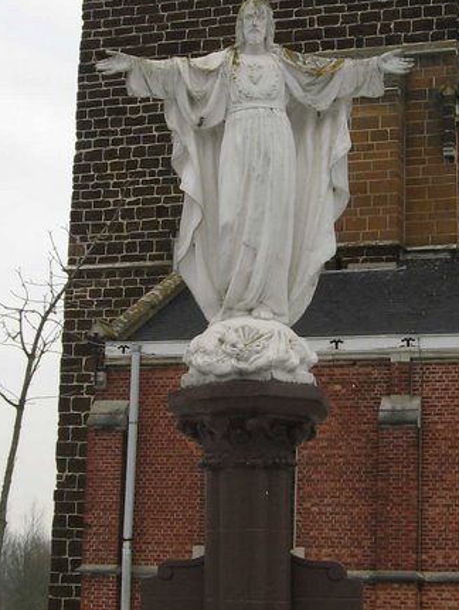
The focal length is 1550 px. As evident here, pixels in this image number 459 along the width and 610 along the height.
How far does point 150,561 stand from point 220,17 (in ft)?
32.1

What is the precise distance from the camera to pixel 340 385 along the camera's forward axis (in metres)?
21.3

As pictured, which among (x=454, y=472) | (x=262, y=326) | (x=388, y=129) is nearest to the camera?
(x=262, y=326)

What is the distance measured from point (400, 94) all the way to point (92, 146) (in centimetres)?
564

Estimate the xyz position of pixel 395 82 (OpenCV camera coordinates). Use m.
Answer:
(2.65, -3.54, 24.54)

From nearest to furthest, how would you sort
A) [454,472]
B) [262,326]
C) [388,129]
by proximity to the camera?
[262,326], [454,472], [388,129]

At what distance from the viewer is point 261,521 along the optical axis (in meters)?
8.99

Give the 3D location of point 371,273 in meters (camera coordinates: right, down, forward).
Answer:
(2.17, -0.48, 23.60)

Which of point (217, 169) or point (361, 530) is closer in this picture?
point (217, 169)

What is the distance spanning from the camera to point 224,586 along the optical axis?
8.96m

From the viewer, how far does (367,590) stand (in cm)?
2044

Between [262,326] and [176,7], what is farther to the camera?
[176,7]

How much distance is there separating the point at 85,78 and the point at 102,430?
7.72 meters

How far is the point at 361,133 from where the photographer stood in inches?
973

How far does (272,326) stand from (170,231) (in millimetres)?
16824

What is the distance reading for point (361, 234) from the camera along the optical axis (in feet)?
78.7

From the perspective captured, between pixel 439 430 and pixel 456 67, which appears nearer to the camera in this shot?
pixel 439 430

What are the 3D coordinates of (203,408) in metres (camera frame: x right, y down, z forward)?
(-0.15, 0.61, 9.13)

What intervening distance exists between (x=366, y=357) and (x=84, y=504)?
535 cm

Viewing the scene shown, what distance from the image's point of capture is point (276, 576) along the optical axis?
894 cm

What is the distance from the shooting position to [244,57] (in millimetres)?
9862

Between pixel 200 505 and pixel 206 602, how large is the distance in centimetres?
1217

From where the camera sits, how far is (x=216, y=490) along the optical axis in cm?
911
